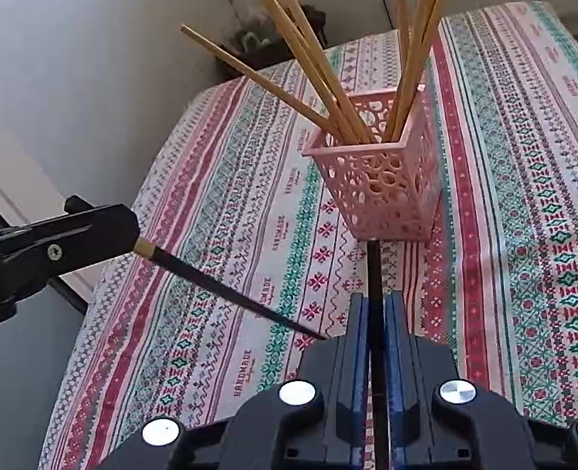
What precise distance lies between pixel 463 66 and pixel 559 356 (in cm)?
37.9

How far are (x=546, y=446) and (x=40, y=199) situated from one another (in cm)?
50.0

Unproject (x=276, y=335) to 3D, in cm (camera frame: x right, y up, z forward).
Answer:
(-1.2, -7.8, 33.8)

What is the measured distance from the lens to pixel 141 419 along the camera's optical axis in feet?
1.096

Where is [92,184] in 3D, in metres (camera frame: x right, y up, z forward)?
(-0.314, 0.072, 0.642)

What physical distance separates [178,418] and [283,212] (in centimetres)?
21.7

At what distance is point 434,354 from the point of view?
3.63 inches

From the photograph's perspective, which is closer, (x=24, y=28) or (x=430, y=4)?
(x=430, y=4)

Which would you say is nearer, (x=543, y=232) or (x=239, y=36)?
(x=543, y=232)

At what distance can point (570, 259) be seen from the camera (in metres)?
0.257

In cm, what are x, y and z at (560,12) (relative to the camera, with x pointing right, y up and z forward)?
(68.3, 57.9, 86.8)

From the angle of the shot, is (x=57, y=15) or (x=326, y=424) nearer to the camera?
(x=326, y=424)

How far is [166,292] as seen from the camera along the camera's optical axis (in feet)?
1.394

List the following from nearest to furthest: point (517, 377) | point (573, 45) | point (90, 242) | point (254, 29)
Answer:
point (90, 242) < point (517, 377) < point (573, 45) < point (254, 29)

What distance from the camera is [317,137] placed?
1.028 ft

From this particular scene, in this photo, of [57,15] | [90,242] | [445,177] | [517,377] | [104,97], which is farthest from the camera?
[104,97]

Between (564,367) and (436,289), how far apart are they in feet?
0.355

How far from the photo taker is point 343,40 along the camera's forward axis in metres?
1.098

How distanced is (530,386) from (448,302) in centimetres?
8.5

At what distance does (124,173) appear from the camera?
0.714 m

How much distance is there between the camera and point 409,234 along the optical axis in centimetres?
33.7

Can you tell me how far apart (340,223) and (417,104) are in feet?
0.445

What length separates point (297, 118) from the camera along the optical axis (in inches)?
21.21
